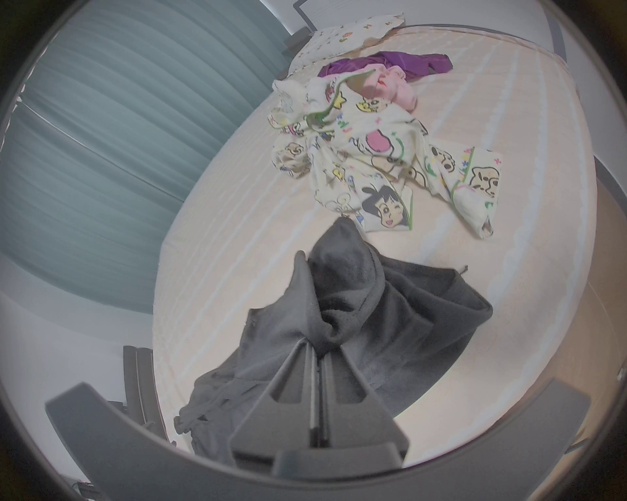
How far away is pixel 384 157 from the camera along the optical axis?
0.14 meters

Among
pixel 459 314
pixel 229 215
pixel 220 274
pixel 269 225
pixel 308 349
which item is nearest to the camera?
pixel 308 349

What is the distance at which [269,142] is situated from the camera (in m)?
0.45

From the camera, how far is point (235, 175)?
19.64 inches

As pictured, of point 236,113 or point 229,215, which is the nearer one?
point 229,215

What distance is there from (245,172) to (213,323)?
0.41 metres

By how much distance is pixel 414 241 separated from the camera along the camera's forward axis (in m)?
0.16

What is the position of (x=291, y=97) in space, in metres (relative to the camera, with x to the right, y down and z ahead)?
(-0.034, -0.240, 0.206)

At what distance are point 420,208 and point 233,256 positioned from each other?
12.93 inches

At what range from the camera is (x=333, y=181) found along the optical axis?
0.633 feet

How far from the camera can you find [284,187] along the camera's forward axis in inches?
12.13

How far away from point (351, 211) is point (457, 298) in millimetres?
141

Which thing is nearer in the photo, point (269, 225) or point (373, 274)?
point (373, 274)

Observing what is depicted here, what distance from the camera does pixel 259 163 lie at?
422mm

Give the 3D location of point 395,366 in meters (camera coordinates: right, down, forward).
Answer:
(0.065, 0.091, 0.109)

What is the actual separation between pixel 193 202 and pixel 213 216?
0.45m

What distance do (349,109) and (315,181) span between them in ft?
0.32

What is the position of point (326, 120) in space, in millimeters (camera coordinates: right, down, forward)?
(17, -170, 187)

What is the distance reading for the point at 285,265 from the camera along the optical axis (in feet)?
0.79

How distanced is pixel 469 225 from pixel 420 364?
0.437 ft

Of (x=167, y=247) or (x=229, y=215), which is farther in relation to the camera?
(x=167, y=247)

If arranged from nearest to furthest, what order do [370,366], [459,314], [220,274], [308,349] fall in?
1. [308,349]
2. [459,314]
3. [370,366]
4. [220,274]

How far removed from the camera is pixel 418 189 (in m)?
0.17
